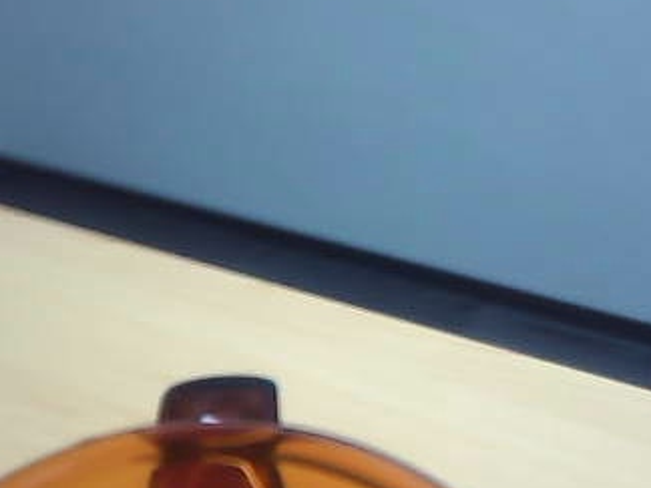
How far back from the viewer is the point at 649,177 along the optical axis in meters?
1.619

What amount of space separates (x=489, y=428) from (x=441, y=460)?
0.042 meters

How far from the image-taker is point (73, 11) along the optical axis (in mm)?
2198

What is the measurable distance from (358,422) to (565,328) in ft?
4.626

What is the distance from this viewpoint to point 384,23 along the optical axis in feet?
5.774

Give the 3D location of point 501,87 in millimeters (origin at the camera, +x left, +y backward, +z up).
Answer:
(-320, -1689, 283)

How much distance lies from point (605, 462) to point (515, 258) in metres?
1.354

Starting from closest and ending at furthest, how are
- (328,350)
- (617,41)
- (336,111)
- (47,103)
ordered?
(328,350) → (617,41) → (336,111) → (47,103)

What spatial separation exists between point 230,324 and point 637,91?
1.124m

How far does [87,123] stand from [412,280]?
945 millimetres

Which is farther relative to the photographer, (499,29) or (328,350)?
(499,29)

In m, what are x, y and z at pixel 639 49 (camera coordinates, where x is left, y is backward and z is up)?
(-0.514, -1.526, 0.316)

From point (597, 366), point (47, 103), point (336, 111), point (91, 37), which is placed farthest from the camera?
point (47, 103)

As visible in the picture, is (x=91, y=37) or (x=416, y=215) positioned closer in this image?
(x=416, y=215)

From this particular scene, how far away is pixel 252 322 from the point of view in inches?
25.90

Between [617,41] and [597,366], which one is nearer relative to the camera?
[617,41]

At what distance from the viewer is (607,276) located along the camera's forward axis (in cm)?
176.1

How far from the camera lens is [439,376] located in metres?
0.596

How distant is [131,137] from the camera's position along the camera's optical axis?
2.296m

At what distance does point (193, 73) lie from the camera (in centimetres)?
208.1

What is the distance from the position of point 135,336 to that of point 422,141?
49.68 inches

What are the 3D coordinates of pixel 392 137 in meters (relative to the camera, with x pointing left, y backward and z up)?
(-0.137, -1.873, 0.215)

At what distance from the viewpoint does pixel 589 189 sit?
169.3 cm
